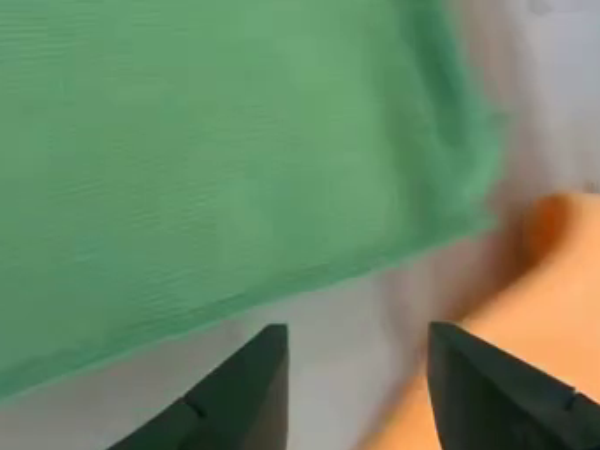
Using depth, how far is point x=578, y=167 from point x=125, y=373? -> 17.4 cm
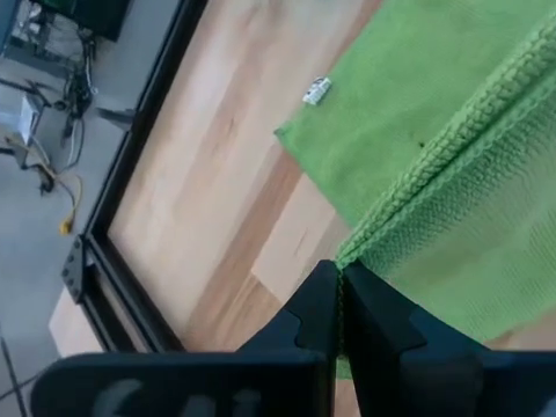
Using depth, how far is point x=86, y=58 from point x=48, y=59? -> 25.7 cm
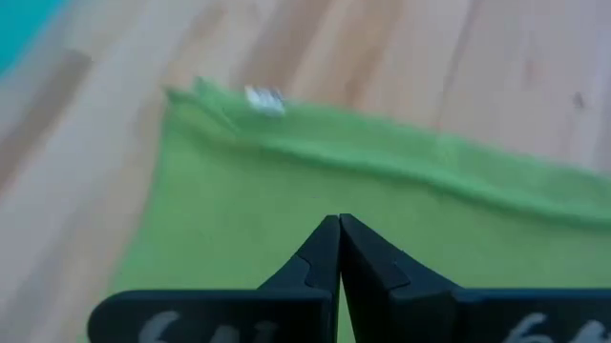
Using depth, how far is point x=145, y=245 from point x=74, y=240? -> 4.2 cm
